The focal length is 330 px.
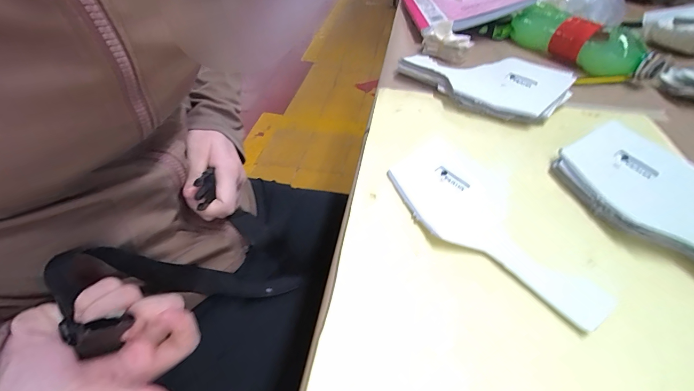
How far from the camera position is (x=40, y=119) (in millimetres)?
167

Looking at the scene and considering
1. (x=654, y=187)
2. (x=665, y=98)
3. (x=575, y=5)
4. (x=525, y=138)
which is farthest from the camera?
(x=575, y=5)

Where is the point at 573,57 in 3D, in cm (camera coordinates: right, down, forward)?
(32.0, -19.5, 47.2)

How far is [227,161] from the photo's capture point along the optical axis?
0.323 meters

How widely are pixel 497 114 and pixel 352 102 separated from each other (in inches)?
53.62

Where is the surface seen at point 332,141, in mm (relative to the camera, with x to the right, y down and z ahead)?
(-64, -245, 1505)

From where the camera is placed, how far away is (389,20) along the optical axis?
2.234 meters

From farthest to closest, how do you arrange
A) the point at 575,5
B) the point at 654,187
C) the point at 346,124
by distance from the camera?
the point at 346,124
the point at 575,5
the point at 654,187

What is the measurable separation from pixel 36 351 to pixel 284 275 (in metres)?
0.228

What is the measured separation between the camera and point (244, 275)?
14.28 inches

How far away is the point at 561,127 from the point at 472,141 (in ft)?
0.390

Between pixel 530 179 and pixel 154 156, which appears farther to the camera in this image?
pixel 530 179

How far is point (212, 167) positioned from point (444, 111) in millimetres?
268

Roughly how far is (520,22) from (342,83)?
1399 mm

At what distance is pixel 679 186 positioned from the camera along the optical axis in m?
0.284

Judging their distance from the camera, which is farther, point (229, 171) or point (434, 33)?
point (434, 33)

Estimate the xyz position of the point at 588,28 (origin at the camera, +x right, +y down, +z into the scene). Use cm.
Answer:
(33.0, -22.8, 45.5)

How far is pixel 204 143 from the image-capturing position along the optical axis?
1.054ft

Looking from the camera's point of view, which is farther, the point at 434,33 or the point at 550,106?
the point at 434,33

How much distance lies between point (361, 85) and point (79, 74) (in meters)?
1.700

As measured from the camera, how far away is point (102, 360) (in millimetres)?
231

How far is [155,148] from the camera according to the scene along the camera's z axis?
0.287m

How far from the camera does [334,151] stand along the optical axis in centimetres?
146.0
